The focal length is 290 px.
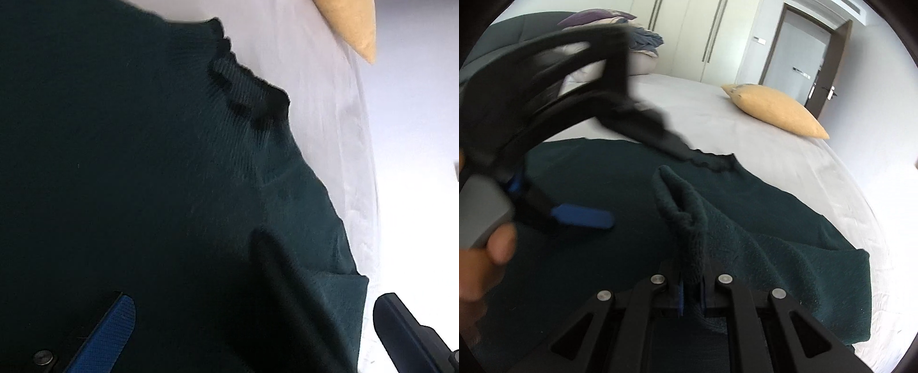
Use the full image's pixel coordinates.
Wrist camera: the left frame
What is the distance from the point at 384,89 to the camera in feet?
6.322

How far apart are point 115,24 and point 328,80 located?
19.68 inches

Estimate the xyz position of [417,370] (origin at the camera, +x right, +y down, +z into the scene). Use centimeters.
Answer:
(6.0, 5.8, 7.0)

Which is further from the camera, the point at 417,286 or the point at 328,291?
the point at 417,286

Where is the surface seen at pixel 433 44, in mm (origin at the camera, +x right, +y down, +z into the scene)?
(1535, -1164, 1780)

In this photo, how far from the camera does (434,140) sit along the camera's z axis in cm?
159.2

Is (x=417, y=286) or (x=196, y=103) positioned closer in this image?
(x=196, y=103)

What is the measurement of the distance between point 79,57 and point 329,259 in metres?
0.339

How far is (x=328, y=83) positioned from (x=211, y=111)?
0.434 meters

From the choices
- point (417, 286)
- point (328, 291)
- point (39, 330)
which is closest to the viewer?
point (39, 330)

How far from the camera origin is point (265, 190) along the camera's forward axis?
0.845 ft

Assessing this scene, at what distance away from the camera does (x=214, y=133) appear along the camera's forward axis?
0.212m

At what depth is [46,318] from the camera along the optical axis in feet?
0.337

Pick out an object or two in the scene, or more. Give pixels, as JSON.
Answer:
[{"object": "dark green knit sweater", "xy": [84, 152]}]

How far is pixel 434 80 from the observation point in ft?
5.592

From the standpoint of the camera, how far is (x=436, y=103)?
5.426ft

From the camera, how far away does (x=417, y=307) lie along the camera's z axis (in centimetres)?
133.3
